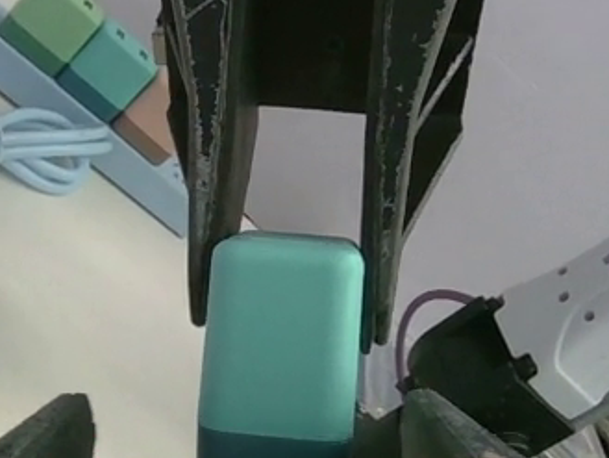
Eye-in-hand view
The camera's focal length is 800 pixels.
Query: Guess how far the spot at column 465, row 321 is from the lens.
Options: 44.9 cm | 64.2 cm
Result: 44.9 cm
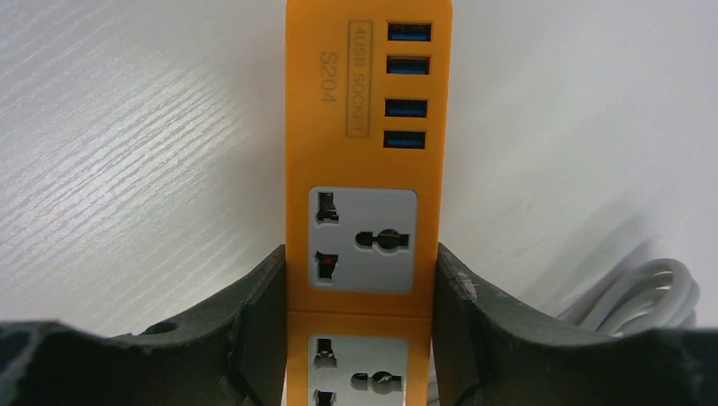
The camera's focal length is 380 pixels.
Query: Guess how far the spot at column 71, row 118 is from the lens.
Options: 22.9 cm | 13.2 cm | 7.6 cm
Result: 13.2 cm
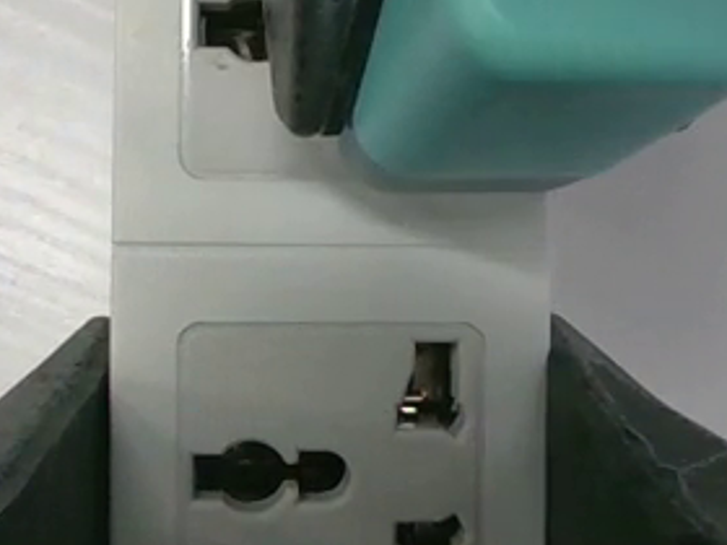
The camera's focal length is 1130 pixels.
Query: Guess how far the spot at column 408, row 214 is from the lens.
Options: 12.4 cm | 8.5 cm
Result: 12.4 cm
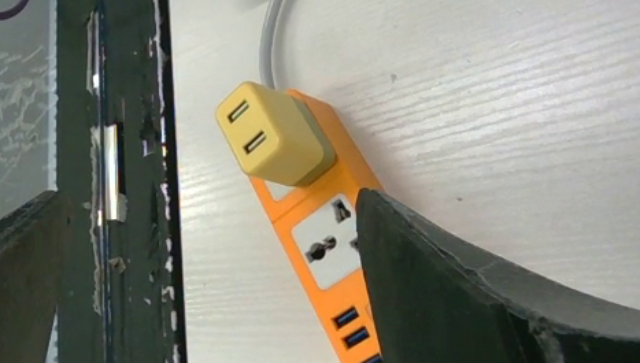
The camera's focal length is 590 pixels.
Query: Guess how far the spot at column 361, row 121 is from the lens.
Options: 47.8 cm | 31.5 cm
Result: 31.5 cm
